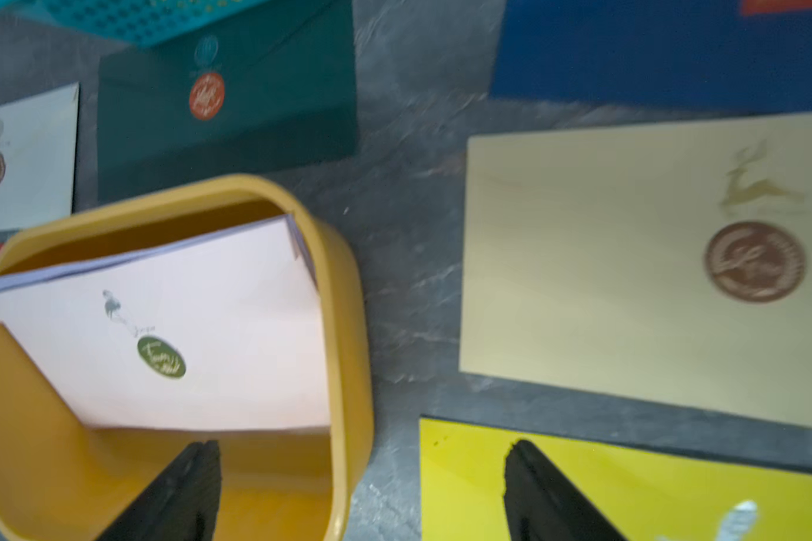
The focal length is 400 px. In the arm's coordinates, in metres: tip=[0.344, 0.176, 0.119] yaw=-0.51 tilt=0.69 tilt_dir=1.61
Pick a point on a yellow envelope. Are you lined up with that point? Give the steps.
Yellow envelope: at (706, 265)
Spot straight below the gripper: (451, 369)
Error right in the image ~ 0.104 m
Error up in the image ~ 0.047 m
Image right, in the arm's axes = (cos(yaw), sin(yaw)) = (cos(-0.51), sin(-0.51)) = (0.873, -0.488)
Image up, in the arm's axes = (-sin(yaw), cos(yaw)) = (0.488, 0.873)
Move = error right * image right + error up * image up = 0.104 * (0.873, -0.488) + 0.047 * (0.488, 0.873) = (0.114, -0.010) m
New position = tip + move = (0.344, 0.176) + (0.114, -0.010) = (0.458, 0.166) m
Distance to move = sqrt(0.114**2 + (-0.010)**2) = 0.114 m
Lined up (within 0.02 m)? 0.114 >= 0.02, so no
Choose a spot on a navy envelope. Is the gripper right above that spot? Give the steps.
Navy envelope: at (628, 25)
Spot straight below the gripper: (451, 369)
Error right in the image ~ 0.082 m
Error up in the image ~ 0.148 m
Image right, in the arm's axes = (cos(yaw), sin(yaw)) = (cos(-0.51), sin(-0.51)) = (0.873, -0.488)
Image up, in the arm's axes = (-sin(yaw), cos(yaw)) = (0.488, 0.873)
Move = error right * image right + error up * image up = 0.082 * (0.873, -0.488) + 0.148 * (0.488, 0.873) = (0.144, 0.089) m
New position = tip + move = (0.344, 0.176) + (0.144, 0.089) = (0.488, 0.265) m
Distance to move = sqrt(0.144**2 + 0.089**2) = 0.169 m
Lined up (within 0.02 m)? 0.169 >= 0.02, so no
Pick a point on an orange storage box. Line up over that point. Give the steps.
Orange storage box: at (63, 474)
Spot straight below the gripper: (451, 369)
Error right in the image ~ -0.238 m
Error up in the image ~ -0.074 m
Image right, in the arm's axes = (cos(yaw), sin(yaw)) = (cos(-0.51), sin(-0.51)) = (0.873, -0.488)
Image up, in the arm's axes = (-sin(yaw), cos(yaw)) = (0.488, 0.873)
Move = error right * image right + error up * image up = -0.238 * (0.873, -0.488) + (-0.074) * (0.488, 0.873) = (-0.244, 0.052) m
New position = tip + move = (0.344, 0.176) + (-0.244, 0.052) = (0.100, 0.228) m
Distance to move = sqrt((-0.244)**2 + 0.052**2) = 0.249 m
Lined up before moving (within 0.02 m)? 0.249 >= 0.02, so no
